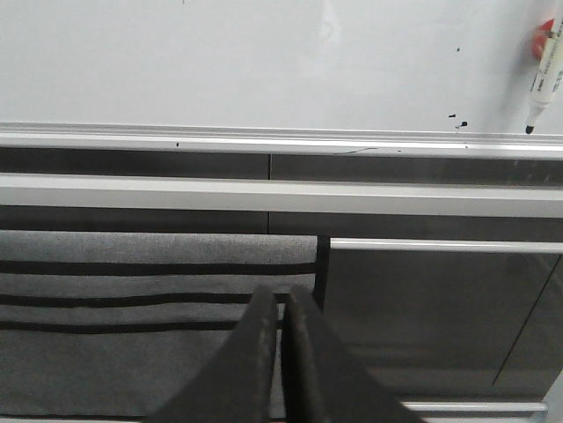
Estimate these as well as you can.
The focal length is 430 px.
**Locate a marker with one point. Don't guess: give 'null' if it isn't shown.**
(544, 84)

